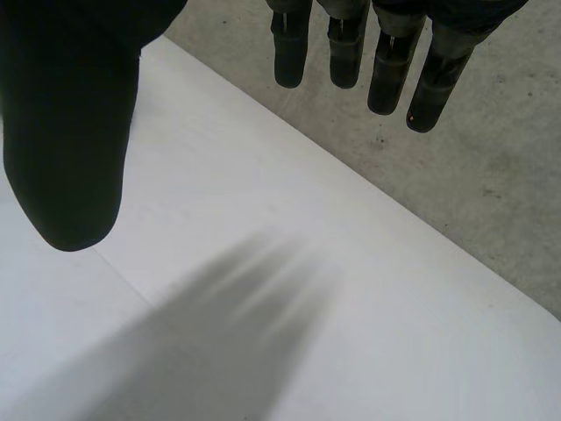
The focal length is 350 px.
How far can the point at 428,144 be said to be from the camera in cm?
61.5

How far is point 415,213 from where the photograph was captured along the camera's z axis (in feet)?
2.141

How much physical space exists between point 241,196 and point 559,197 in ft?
1.699

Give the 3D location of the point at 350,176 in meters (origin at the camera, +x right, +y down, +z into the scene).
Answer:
(0.133, -0.057, 0.635)

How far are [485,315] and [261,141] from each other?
408 millimetres

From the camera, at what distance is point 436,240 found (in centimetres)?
60.0

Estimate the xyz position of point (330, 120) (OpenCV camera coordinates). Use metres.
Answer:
(0.104, -0.172, 0.684)

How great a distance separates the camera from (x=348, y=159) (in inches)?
27.02

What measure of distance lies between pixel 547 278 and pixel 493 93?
1.075ft

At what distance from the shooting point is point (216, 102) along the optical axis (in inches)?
22.77

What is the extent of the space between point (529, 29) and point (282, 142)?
0.408 m

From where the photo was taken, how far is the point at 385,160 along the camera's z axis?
65.5cm

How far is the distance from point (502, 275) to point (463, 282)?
0.152 meters

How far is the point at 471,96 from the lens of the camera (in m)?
0.568

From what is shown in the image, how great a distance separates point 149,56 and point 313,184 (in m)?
0.385

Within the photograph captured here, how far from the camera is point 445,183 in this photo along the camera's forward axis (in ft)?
2.029

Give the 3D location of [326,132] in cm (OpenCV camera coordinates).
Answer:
(9.8, -15.2, 69.3)

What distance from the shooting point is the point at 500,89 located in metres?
0.548
